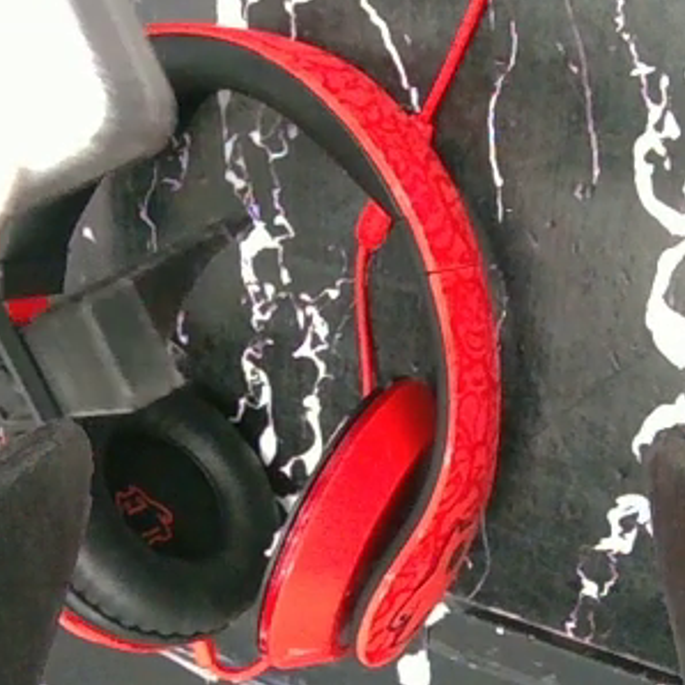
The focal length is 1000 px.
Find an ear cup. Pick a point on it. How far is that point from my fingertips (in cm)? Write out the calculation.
Where the fingertips would meet: at (362, 446), depth ≈ 14.9 cm
Ear cup: at (187, 513), depth ≈ 32.7 cm
Forward = object depth − fingertip depth = 32.7 − 14.9 = 17.8 cm
Right of the fingertips ≈ -6.7 cm
Down from the fingertips ≈ 4.3 cm
Straight-line distance = √(forward² + right² + down²) = √(17.8² + (-6.7)² + 4.3²) = 19.5 cm
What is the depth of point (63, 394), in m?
0.210
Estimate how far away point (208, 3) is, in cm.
30.5
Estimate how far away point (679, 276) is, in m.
0.265
